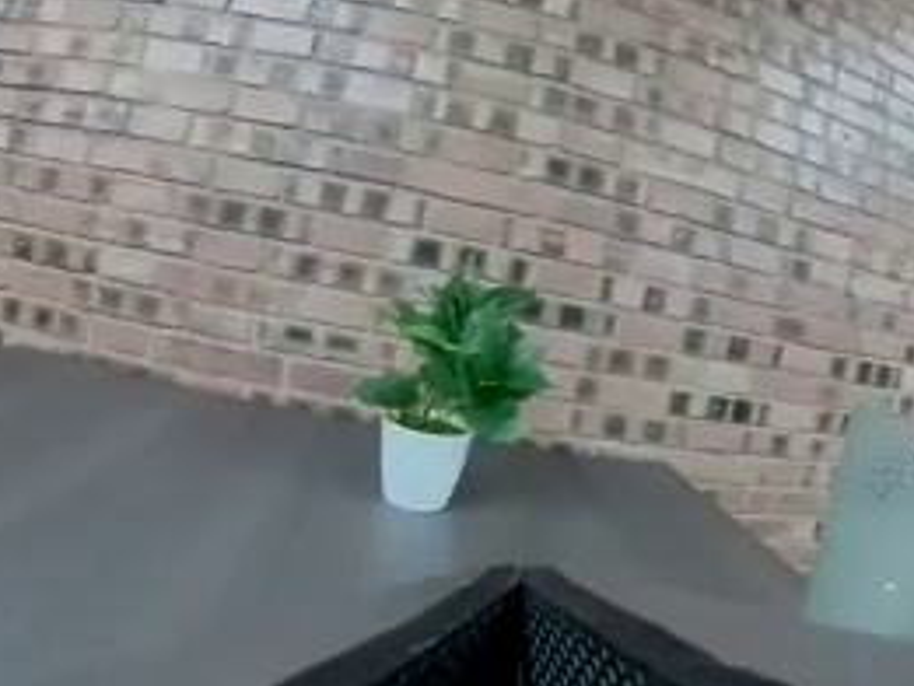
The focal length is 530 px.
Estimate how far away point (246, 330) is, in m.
0.797
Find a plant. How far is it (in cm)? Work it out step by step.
Location: (478, 369)
Endpoints: (439, 432), (475, 282)
Span in pixels = sqrt((475 - 439)^2 + (432 - 282)^2) = 154 px
Actual span ≈ 17.2 cm
Depth = focal length * actual span / span in pixels = 530 * 17.2 / 154 = 59.2 cm
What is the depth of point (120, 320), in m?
0.752
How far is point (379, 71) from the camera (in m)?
0.815
